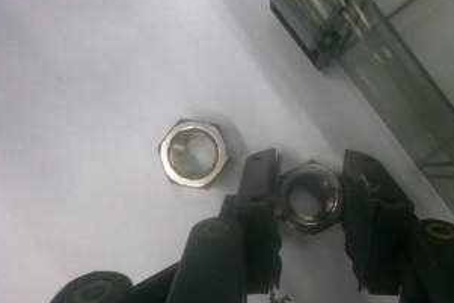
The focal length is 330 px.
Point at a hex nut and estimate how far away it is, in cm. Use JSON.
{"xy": [184, 175], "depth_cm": 10.0}
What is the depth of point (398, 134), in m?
0.105
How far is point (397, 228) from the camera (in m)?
0.066
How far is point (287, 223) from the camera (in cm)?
9.7
